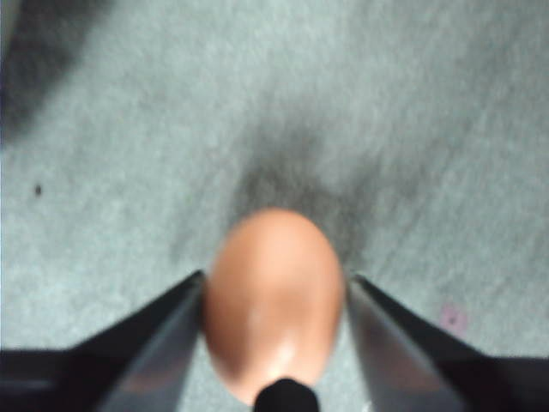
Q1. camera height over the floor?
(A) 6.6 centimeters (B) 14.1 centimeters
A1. (B)

